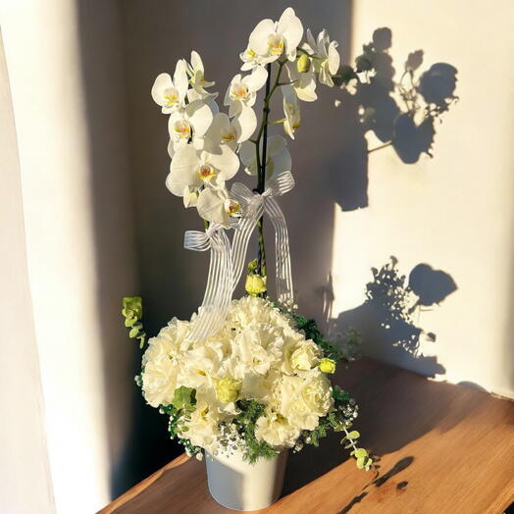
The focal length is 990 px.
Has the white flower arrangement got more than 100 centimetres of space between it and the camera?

yes

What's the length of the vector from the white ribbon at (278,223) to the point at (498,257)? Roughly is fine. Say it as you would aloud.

forty-four centimetres

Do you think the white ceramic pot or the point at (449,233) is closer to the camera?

the white ceramic pot

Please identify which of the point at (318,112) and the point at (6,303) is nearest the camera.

the point at (6,303)

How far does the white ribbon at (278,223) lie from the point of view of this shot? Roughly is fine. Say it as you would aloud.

one hundred fifty-eight centimetres

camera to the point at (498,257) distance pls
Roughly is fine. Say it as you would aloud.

one hundred seventy-six centimetres

